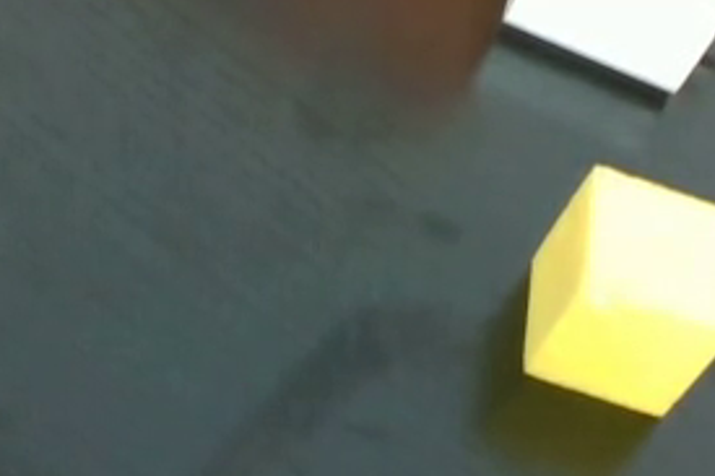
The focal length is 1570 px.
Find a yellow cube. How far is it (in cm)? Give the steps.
Pixel: (635, 266)
Opposite edges: (600, 396), (668, 191)
Size in pixels = √((668 − 600)² + (396 − 191)²) = 216 px
True size ≈ 4.9 cm
Depth = focal length × true size / size in pixels = 1570 × 4.9 / 216 = 35.6 cm
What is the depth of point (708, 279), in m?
0.347
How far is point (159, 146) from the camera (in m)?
0.366
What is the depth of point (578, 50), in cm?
43.5
